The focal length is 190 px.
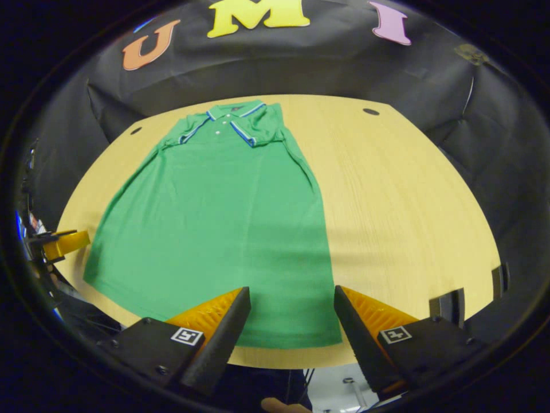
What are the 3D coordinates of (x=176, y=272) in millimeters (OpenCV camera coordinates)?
(-121, 89, 186)

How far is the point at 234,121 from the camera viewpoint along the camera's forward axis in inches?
15.97

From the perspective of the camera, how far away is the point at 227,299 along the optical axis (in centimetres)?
12.4

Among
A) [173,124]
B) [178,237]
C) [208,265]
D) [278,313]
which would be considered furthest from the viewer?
[173,124]

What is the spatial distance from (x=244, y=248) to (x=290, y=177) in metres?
0.14

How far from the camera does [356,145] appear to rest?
1.073 feet

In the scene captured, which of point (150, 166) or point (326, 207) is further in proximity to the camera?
point (150, 166)

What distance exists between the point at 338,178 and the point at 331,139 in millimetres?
128

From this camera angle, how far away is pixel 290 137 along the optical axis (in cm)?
33.4

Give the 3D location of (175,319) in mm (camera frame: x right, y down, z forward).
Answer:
(-66, 80, 82)

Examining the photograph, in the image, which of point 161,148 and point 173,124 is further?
point 173,124

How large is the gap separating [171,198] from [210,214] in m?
0.09

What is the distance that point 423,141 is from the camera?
1.150 feet

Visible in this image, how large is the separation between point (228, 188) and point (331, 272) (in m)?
0.19

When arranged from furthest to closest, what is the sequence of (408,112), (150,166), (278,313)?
(408,112) > (150,166) > (278,313)

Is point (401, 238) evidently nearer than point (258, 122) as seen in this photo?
Yes

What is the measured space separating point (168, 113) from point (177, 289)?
29.67 inches

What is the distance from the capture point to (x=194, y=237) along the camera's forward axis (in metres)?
0.22

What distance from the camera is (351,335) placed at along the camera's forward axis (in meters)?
0.08

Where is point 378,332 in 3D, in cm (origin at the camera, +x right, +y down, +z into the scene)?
(5.2, 7.4, 6.1)

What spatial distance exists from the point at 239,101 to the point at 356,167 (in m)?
0.51

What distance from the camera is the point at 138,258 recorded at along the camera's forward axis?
0.636 ft

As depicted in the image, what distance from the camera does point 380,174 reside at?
27.2 cm
